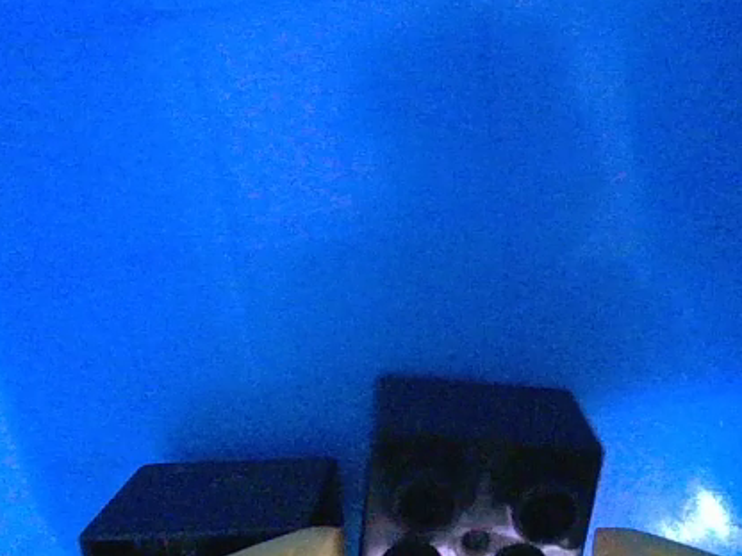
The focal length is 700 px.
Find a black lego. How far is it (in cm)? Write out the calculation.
Location: (477, 496)
Edges: (364, 500), (589, 522)
Apparent size = √((589 − 364)² + (522 − 500)²) = 226 px
True size ≈ 3.1 cm
Depth = focal length × true size ÷ apparent size = 700 × 3.1 ÷ 226 = 9.6 cm
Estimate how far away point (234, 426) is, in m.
0.111
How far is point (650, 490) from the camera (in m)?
0.115
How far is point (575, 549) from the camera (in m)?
0.098
